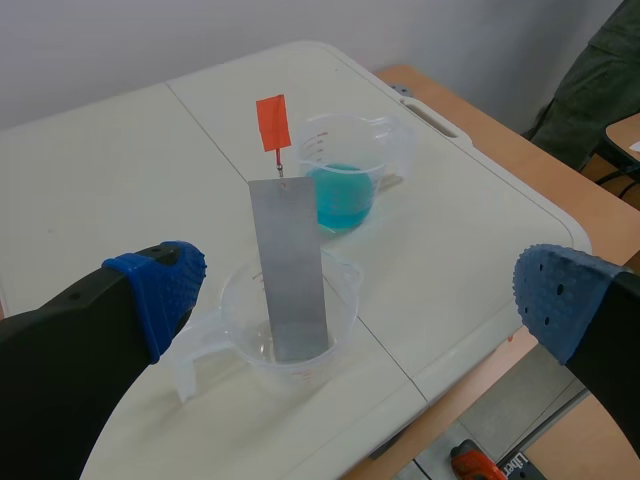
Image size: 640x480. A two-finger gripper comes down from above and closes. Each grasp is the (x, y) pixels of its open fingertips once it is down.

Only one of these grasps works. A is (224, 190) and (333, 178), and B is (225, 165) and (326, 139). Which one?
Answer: B

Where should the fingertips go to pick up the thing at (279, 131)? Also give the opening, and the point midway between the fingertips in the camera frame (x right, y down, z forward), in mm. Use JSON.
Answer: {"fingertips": [[242, 149], [306, 145]], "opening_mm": 39, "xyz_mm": [-29, -61, 240]}

